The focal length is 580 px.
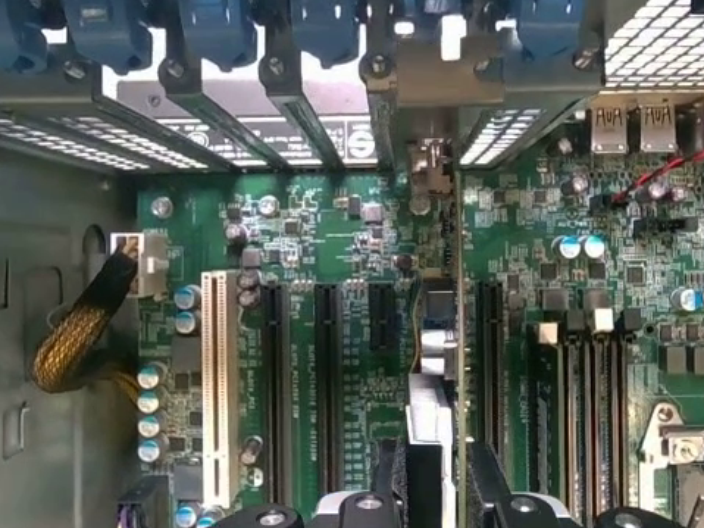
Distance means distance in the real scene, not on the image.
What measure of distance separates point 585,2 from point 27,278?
0.17m

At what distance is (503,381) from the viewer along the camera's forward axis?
220 millimetres

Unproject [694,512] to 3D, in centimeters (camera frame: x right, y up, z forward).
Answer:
(12.7, -9.2, 21.0)

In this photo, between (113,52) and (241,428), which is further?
(241,428)

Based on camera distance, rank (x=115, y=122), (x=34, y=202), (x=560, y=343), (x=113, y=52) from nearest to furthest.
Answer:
(x=113, y=52) < (x=115, y=122) < (x=34, y=202) < (x=560, y=343)

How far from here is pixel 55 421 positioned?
19.2 cm

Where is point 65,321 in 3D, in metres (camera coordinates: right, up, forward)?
(-0.078, -0.016, 0.163)

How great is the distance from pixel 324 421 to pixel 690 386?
0.465ft

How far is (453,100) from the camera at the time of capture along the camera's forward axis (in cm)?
11.6

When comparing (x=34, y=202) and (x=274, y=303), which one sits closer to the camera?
(x=34, y=202)

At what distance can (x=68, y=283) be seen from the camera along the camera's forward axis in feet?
0.65

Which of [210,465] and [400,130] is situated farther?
[210,465]

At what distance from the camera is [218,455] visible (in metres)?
0.22

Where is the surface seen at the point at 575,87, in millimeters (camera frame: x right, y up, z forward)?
(45, 35, 112)

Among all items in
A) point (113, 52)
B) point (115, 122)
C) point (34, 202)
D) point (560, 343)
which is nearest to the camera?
point (113, 52)

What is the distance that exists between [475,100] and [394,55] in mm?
19

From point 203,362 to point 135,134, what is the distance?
0.305 feet

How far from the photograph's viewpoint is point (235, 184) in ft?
0.75

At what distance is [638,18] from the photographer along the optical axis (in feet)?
0.42

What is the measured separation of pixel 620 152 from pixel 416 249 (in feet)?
0.27

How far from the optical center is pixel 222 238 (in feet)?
0.75

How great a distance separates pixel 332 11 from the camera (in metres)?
0.10
